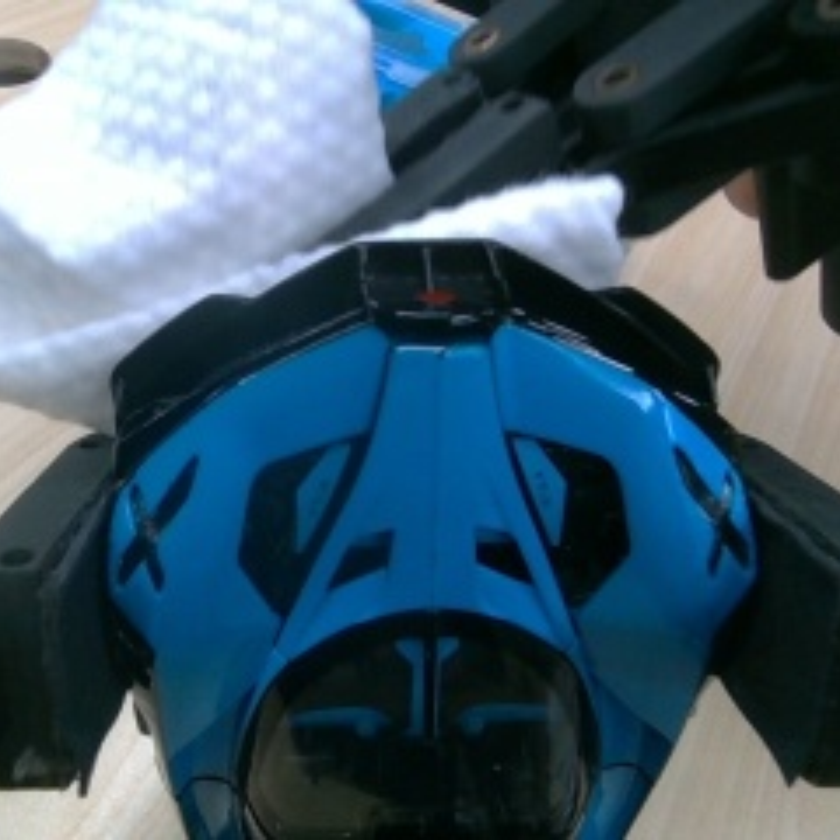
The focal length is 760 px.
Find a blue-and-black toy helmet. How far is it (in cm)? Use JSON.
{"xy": [432, 533], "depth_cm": 6.8}
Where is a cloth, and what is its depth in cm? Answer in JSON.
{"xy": [141, 190], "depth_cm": 8.5}
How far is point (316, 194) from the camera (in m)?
0.088
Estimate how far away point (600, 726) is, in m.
0.075
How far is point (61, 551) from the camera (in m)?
0.070
